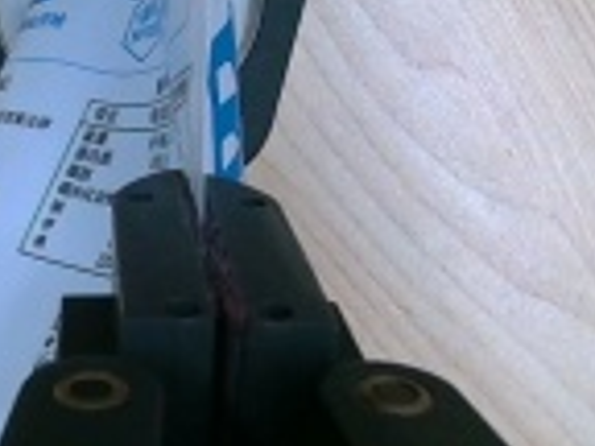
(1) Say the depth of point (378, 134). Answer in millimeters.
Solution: 285 millimeters
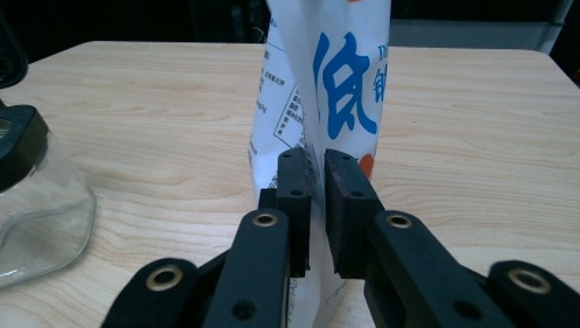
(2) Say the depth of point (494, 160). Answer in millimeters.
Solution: 229 millimeters
